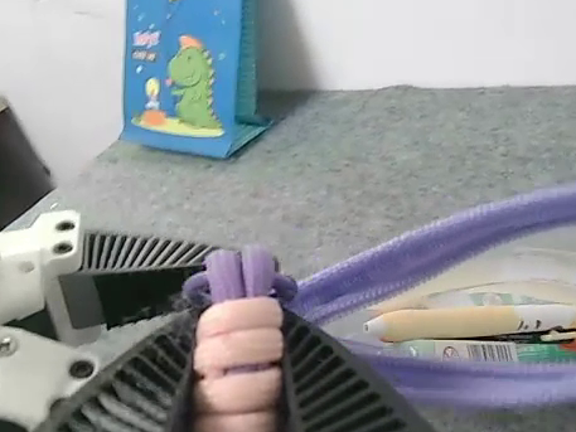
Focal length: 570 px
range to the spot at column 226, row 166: 0.588 metres
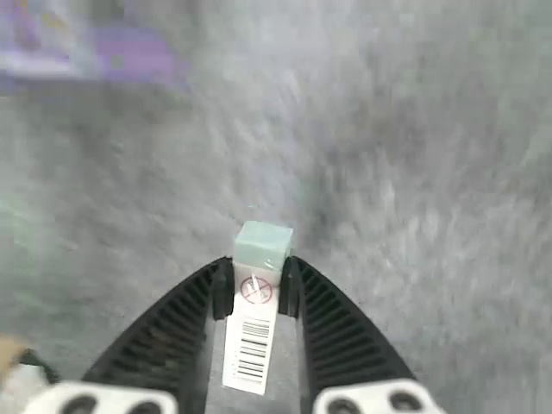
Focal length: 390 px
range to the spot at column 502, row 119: 0.161 metres
